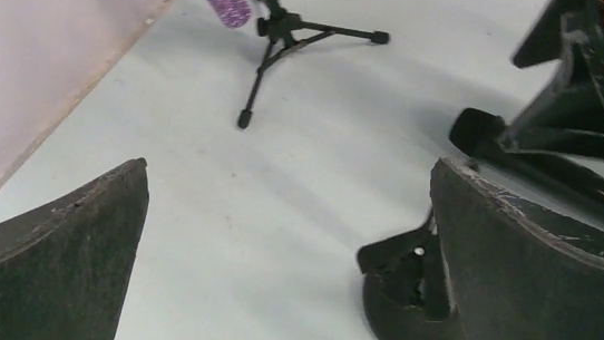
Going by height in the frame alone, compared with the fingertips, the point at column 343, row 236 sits lower.
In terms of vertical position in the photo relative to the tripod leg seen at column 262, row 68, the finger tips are further down.
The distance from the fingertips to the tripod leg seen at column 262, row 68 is 39 centimetres.
